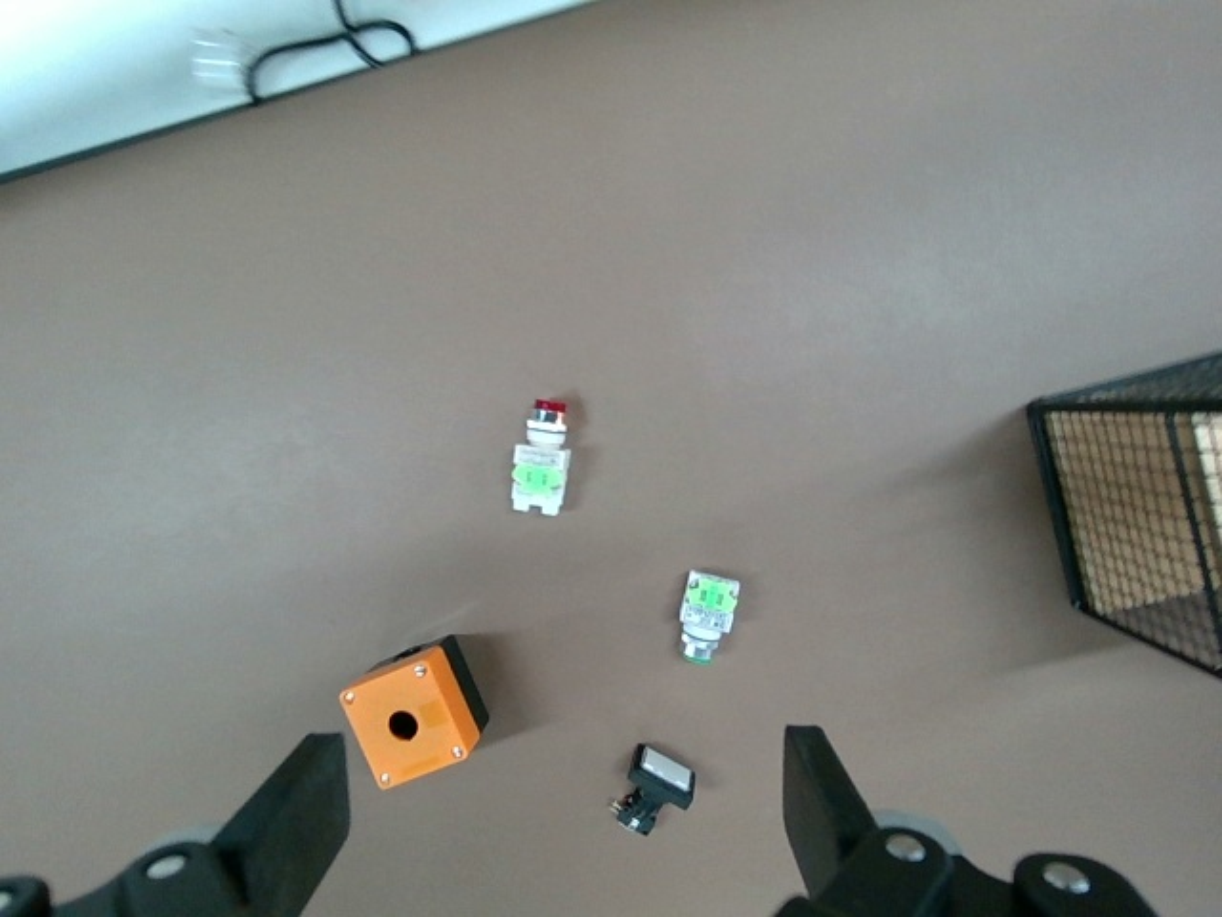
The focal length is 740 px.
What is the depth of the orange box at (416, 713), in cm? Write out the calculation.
Physical span: about 9.1 cm
Opposite edges: (357, 738), (477, 688)
Span in pixels = sqrt((477 - 357)^2 + (738 - 688)^2) = 130 px
Distance = focal length * physical span / span in pixels = 740 * 9.1 / 130 = 51.8 cm
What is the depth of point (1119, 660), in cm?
53.8
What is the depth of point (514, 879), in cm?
58.8
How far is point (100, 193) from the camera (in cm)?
57.0
